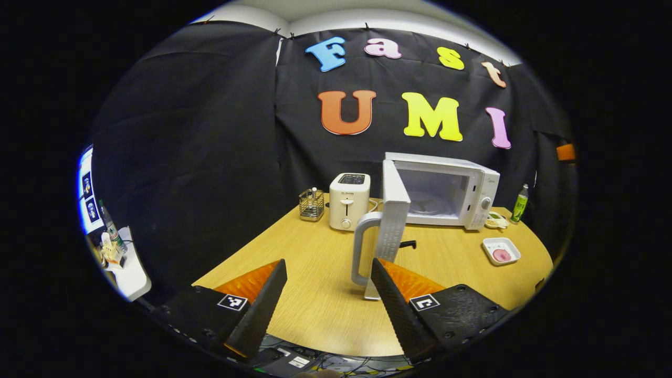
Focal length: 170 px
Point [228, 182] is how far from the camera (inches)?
25.9 in.

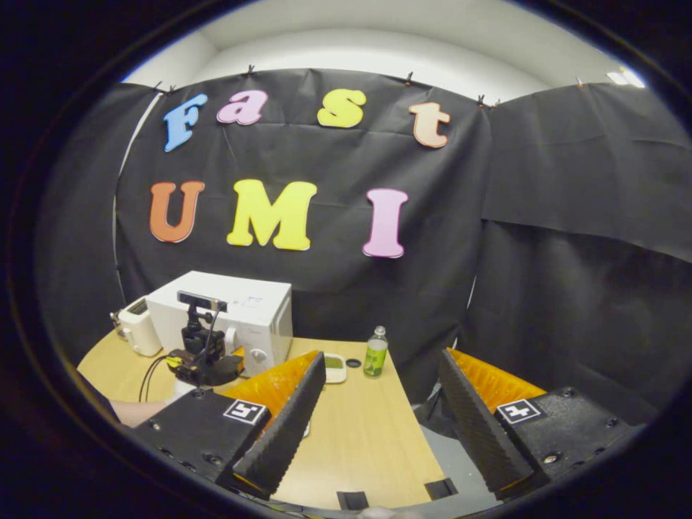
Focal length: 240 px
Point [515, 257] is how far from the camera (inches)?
28.7 in.

